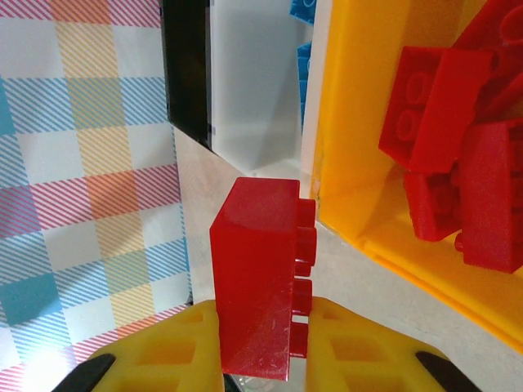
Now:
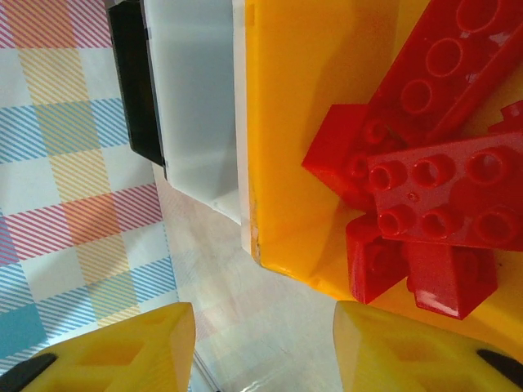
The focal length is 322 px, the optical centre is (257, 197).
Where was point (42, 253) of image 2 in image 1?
[62, 224]
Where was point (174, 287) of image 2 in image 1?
[186, 269]
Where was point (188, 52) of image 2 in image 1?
[245, 21]
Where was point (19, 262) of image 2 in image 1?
[40, 231]
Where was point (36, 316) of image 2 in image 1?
[53, 285]
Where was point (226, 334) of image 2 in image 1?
hidden
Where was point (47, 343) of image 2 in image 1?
[61, 313]
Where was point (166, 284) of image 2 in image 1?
[178, 265]
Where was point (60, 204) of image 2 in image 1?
[83, 177]
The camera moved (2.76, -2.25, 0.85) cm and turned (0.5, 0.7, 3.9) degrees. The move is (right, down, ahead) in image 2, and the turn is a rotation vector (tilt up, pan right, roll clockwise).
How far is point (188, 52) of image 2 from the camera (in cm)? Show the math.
Same point in image 1: (245, 21)
Lens distortion: small
With the camera's turn undone = (245, 21) rotated by (-0.5, -0.7, -3.9) degrees = (229, 26)
Disparity in x = 229 - 188 = 41 px
Pixels from centre = 229 - 257 = -28 px
Depth = (focal length × move right - pixels from centre × move ahead) / disparity = (322 × 2.76 - (-28) × 0.85) / 41 = (888.72 - (-23.8)) / 41 = 912.52 / 41 = 22.3 cm
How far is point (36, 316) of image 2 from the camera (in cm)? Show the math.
Same point in image 1: (53, 285)
Lens distortion: small
With the camera's turn undone = (53, 285) rotated by (-0.5, -0.7, -3.9) degrees = (54, 303)
Disparity in x = 54 - 36 = 18 px
Pixels from centre = 54 - 257 = -203 px
Depth = (focal length × move right - pixels from centre × move ahead) / disparity = (322 × 2.76 - (-203) × 0.85) / 18 = (888.72 - (-172.55)) / 18 = 1061.27 / 18 = 59.0 cm
